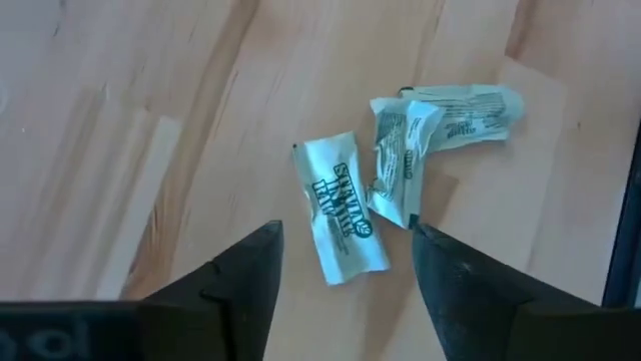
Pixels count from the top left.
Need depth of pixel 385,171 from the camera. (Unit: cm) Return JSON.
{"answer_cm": 14}
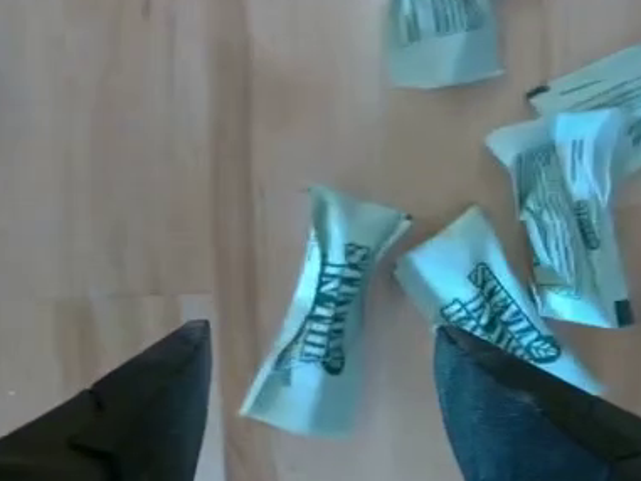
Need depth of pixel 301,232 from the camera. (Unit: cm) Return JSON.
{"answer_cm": 14}
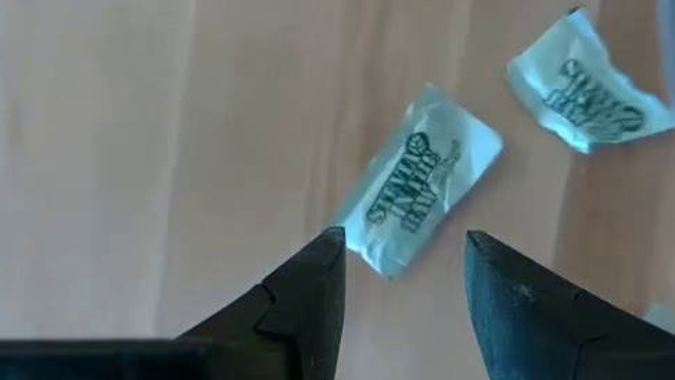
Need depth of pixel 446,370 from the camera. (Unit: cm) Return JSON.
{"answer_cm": 16}
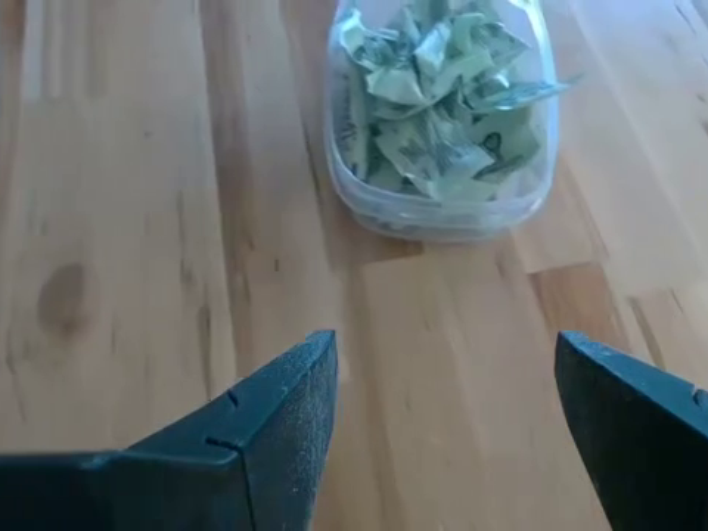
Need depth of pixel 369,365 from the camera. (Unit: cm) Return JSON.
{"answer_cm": 20}
